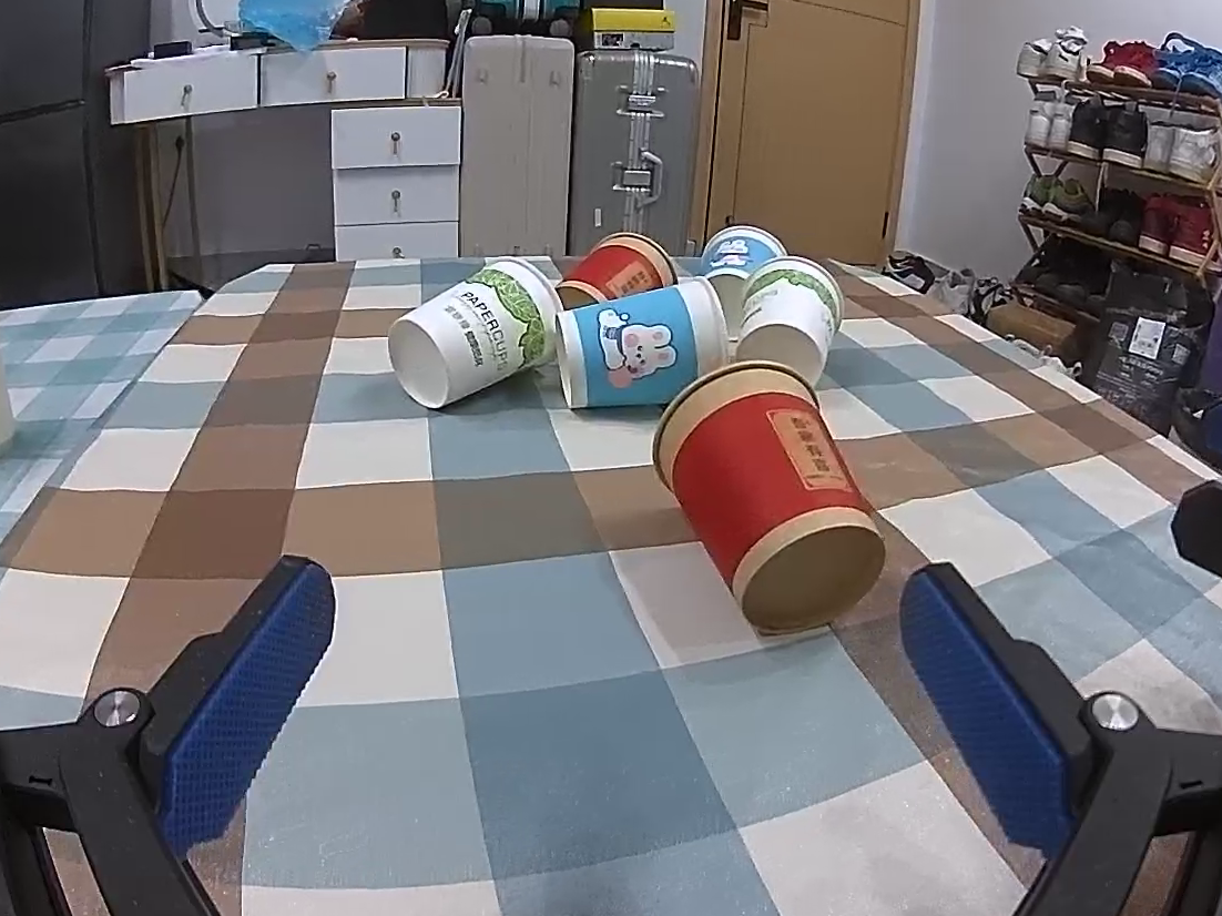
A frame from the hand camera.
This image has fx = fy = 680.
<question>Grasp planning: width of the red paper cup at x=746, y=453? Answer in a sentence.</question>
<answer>I'd say 2.2 inches.</answer>
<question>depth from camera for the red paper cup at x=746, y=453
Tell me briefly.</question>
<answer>Looks like 9.2 inches.</answer>
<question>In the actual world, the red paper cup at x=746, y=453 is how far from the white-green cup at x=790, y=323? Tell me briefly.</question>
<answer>About 6.8 inches, straight-line.</answer>
